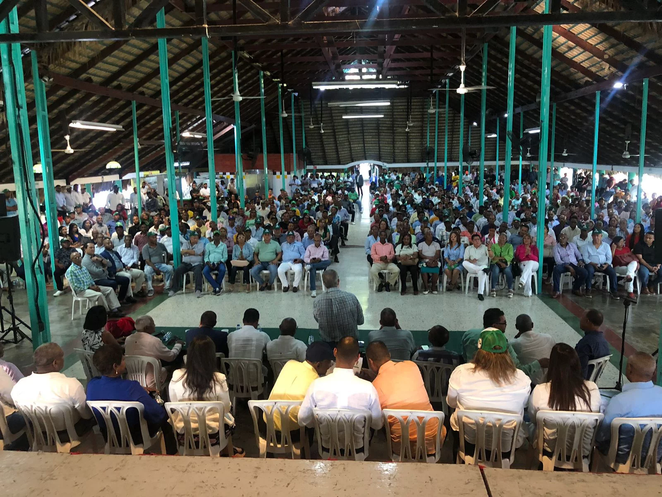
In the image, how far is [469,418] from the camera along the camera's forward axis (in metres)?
2.75

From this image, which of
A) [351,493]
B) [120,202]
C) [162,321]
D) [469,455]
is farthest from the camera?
[120,202]

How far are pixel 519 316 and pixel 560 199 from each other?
12.6 m

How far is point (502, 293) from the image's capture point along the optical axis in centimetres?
769

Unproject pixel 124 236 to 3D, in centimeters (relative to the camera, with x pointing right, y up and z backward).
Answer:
(-334, 20, -834)

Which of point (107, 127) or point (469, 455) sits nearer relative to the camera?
point (469, 455)

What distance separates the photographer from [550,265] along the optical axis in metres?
8.21

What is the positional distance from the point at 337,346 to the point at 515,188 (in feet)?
57.0

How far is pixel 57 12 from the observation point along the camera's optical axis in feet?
28.6

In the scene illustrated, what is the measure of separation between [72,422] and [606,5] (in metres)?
9.27

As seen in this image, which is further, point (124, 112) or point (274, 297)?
point (124, 112)

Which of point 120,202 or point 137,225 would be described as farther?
point 120,202

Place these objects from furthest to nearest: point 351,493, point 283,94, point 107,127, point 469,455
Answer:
point 283,94 → point 107,127 → point 469,455 → point 351,493

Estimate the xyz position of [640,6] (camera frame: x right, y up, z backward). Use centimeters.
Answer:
(272, 212, -452)

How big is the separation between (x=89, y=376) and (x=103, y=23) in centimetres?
336

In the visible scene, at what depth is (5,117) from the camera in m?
5.01

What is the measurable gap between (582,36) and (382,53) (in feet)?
19.5

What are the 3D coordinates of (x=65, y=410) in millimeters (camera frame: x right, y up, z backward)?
(-1560, -952, -3023)

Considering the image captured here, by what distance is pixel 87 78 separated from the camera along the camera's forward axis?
11.6 metres

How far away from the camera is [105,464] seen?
2229 mm

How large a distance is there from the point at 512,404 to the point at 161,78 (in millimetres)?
7518

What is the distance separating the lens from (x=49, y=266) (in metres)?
8.38

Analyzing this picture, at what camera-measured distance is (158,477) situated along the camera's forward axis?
2.15 meters
